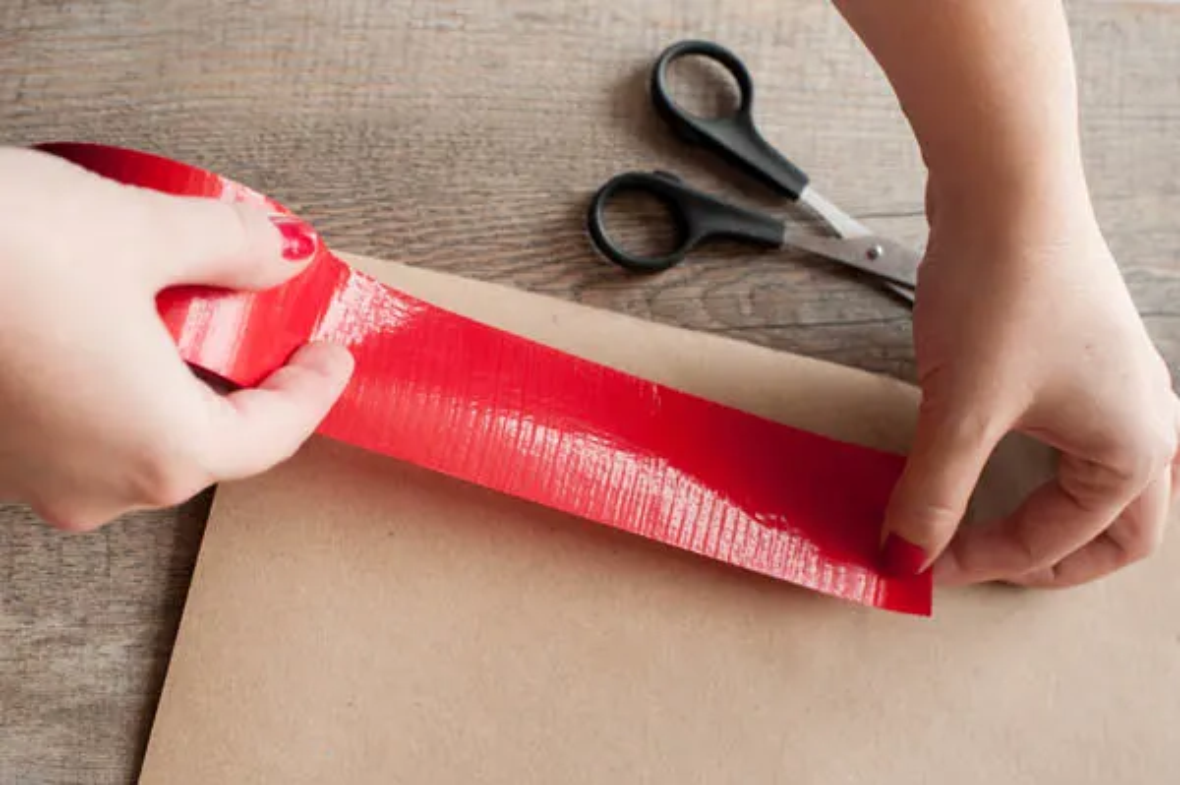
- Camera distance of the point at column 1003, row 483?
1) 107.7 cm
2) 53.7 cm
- 2) 53.7 cm
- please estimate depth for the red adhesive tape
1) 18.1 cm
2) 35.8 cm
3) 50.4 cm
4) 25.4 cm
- 3) 50.4 cm
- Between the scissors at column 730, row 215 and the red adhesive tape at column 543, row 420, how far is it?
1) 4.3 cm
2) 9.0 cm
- 2) 9.0 cm
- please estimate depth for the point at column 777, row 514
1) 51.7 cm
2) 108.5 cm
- 1) 51.7 cm
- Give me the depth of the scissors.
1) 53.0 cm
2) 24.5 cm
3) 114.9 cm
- 1) 53.0 cm
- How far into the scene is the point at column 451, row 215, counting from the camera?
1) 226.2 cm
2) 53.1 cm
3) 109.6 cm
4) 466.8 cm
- 2) 53.1 cm
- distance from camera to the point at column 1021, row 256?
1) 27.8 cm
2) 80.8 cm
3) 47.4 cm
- 3) 47.4 cm
